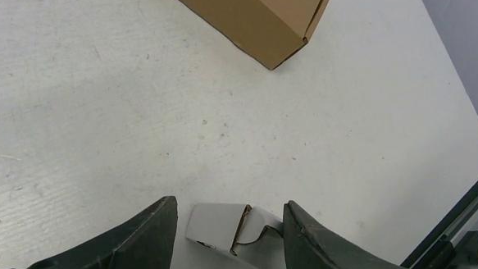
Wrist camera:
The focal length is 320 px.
What is the fingertip distance to the brown cardboard box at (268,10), in m? A rough figure will do. Use a full sentence. The distance separating the brown cardboard box from the fingertips is 0.17 m.
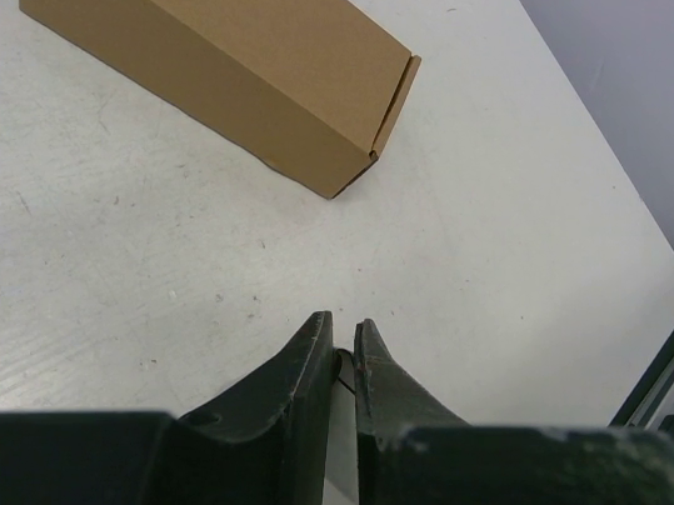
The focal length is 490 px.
What is the fingertip distance to the brown box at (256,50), in m? A rough figure will do. Use a full sentence. The distance separating the brown box from the fingertips is 0.15 m.
